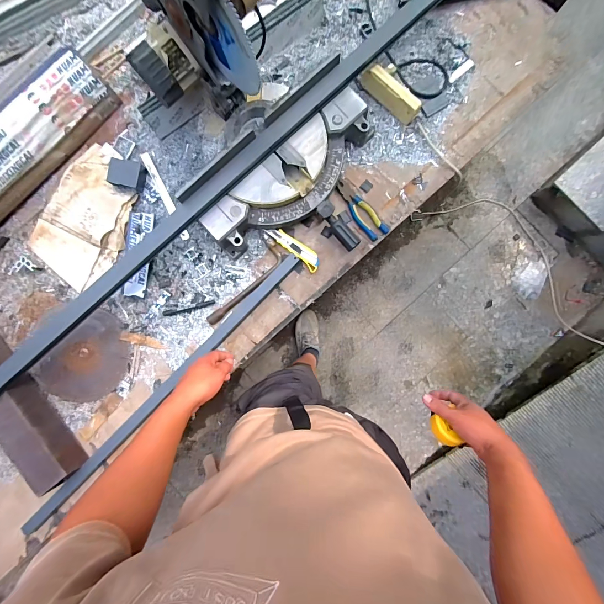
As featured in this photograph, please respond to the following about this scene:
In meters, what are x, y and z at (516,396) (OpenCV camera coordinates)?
(0.948, 0.418, 1.389)

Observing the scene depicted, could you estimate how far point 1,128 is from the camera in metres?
0.704

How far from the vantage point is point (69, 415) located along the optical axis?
2.593 feet

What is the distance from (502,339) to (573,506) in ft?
2.467

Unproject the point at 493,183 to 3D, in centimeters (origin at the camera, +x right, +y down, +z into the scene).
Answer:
(94.5, -58.5, 155.2)

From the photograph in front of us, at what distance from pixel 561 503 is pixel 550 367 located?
0.586m

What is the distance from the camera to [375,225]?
787mm

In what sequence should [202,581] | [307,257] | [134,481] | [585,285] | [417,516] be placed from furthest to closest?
[585,285] > [307,257] > [134,481] > [417,516] > [202,581]

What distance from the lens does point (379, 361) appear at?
1.486 m

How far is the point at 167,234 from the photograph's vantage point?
0.701m

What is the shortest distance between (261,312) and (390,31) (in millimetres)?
707

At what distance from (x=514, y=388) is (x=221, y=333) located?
55.16 inches

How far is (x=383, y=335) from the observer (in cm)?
149.3

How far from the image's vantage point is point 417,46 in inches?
32.28

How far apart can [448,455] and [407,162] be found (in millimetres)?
1280

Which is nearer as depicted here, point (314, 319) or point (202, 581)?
point (202, 581)

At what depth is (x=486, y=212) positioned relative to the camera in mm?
1524

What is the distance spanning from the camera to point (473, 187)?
154.4 centimetres

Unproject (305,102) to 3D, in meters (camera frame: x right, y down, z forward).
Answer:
(0.008, -0.458, 0.721)

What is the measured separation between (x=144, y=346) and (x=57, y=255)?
325 millimetres

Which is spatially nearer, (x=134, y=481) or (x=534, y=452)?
(x=134, y=481)

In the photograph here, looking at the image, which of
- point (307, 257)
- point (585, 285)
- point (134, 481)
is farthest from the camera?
point (585, 285)

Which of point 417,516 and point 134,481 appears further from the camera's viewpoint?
point 134,481
